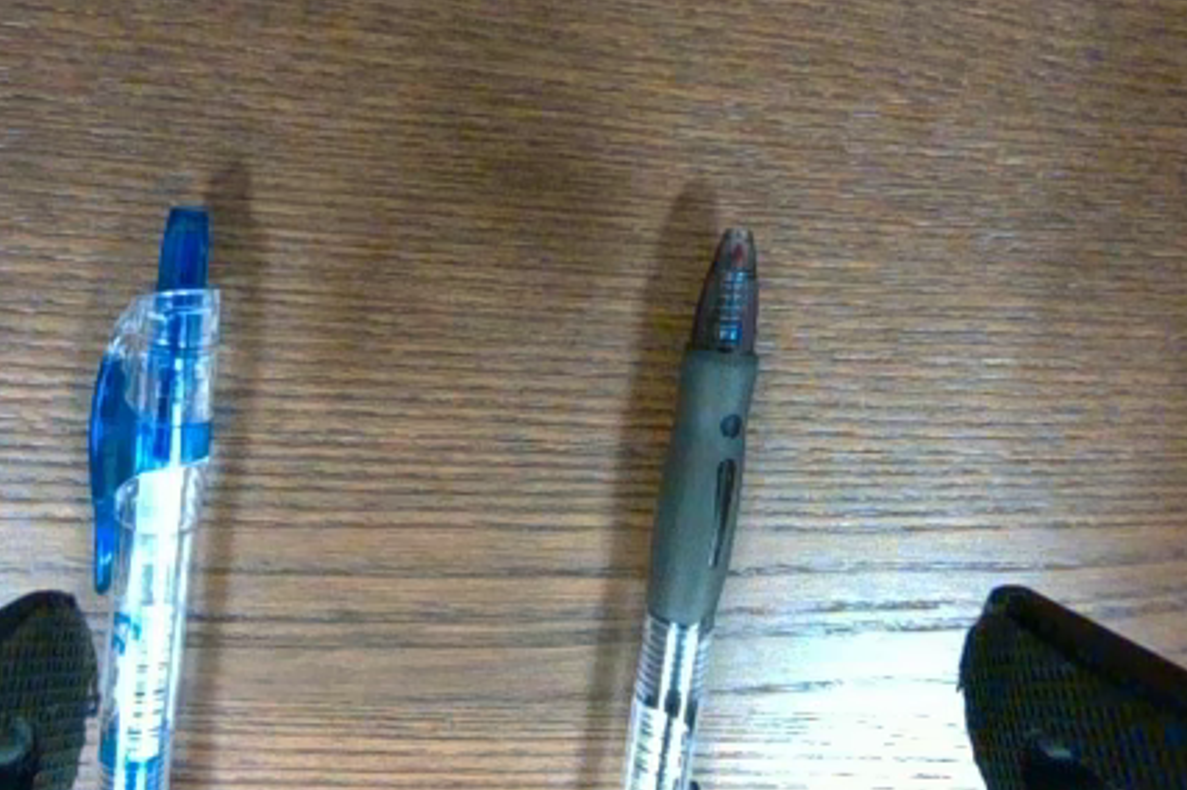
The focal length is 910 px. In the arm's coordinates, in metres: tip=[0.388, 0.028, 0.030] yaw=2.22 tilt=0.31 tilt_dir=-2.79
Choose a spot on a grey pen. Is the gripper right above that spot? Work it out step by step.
Grey pen: pixel (704, 460)
Where the gripper would land: (512, 502)
Gap right in the image: about 0.026 m
Gap up in the image: about 0.010 m
Image right, in the arm's axes = (cos(yaw), sin(yaw)) = (cos(2.22), sin(2.22)) = (-0.605, 0.797)
Image up, in the arm's axes = (-sin(yaw), cos(yaw)) = (-0.797, -0.605)
Move = gap right * image right + gap up * image up = 0.026 * (-0.605, 0.797) + 0.010 * (-0.797, -0.605) = (-0.024, 0.015) m
Goal = tip + move = (0.388, 0.028) + (-0.024, 0.015) = (0.364, 0.043) m
Distance to move = sqrt((-0.024)^2 + 0.015^2) = 0.028 m
Lined up (within 0.02 m)? 0.028 >= 0.02, so no
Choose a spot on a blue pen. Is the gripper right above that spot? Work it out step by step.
Blue pen: pixel (157, 376)
Where the gripper would land: (512, 502)
Gap right in the image: about -0.047 m
Gap up in the image: about 0.023 m
Image right, in the arm's axes = (cos(yaw), sin(yaw)) = (cos(2.22), sin(2.22)) = (-0.605, 0.797)
Image up, in the arm's axes = (-sin(yaw), cos(yaw)) = (-0.797, -0.605)
Move = gap right * image right + gap up * image up = -0.047 * (-0.605, 0.797) + 0.023 * (-0.797, -0.605) = (0.010, -0.051) m
Goal = tip + move = (0.388, 0.028) + (0.010, -0.051) = (0.398, -0.023) m
Distance to move = sqrt(0.010^2 + (-0.051)^2) = 0.052 m
Lined up (within 0.02 m)? 0.052 >= 0.02, so no
